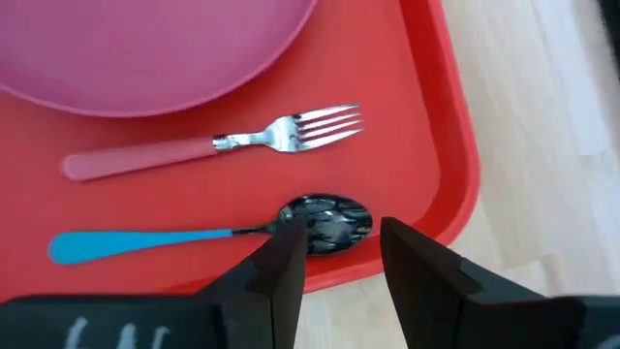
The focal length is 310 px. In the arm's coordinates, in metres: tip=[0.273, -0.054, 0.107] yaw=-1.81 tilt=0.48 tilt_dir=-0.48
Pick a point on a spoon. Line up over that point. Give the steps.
Spoon: pixel (203, 233)
Spot straight below the gripper: (306, 218)
Error right in the picture ≈ -0.071 m
Error up in the picture ≈ -0.010 m
Picture right, in the arm's axes = (cos(yaw), sin(yaw)) = (cos(-1.81), sin(-1.81)) = (-0.237, -0.972)
Picture up, in the arm's axes = (-sin(yaw), cos(yaw)) = (0.972, -0.237)
Move = error right × picture right + error up × picture up = -0.071 × (-0.237, -0.972) + (-0.010) × (0.972, -0.237) = (0.007, 0.071) m
Target = tip + move = (0.273, -0.054) + (0.007, 0.071) = (0.280, 0.017) m
Length of the move = √(0.007² + 0.071²) = 0.071 m
Lined up already (within 0.02 m)? 0.071 ≥ 0.02, so no
